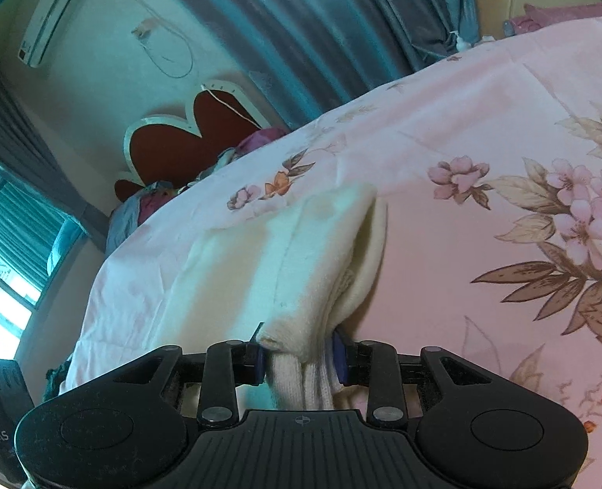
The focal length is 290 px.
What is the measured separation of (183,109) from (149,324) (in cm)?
157.1

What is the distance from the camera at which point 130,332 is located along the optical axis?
0.343m

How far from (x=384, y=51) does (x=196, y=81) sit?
1005 millimetres

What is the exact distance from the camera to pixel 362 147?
27.5 cm

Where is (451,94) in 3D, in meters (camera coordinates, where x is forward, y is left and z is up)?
(0.246, -0.157, 0.159)

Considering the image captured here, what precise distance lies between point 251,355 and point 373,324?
81 mm

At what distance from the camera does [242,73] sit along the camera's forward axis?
4.346 ft

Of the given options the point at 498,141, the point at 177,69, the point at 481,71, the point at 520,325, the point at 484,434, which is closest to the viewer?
the point at 484,434

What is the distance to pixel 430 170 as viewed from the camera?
20.3 cm

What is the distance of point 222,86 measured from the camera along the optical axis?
1.363 metres

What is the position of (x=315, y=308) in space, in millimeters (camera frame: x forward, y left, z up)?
(120, -6, -27)

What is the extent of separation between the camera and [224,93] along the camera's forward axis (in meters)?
1.394

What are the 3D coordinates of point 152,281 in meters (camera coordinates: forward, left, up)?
(0.378, 0.214, -0.052)

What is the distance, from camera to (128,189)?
6.385ft

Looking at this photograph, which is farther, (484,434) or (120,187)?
(120,187)

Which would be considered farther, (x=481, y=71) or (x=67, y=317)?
(x=67, y=317)

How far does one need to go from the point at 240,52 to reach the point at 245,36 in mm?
91

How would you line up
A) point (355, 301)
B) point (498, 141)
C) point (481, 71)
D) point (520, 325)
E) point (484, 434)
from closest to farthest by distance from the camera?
point (484, 434)
point (520, 325)
point (355, 301)
point (498, 141)
point (481, 71)

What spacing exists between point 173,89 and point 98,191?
112.4 centimetres

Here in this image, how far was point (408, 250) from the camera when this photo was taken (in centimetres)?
17.2

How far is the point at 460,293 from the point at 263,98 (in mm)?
1535

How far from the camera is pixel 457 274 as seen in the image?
5.64 inches

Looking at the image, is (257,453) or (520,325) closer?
(257,453)
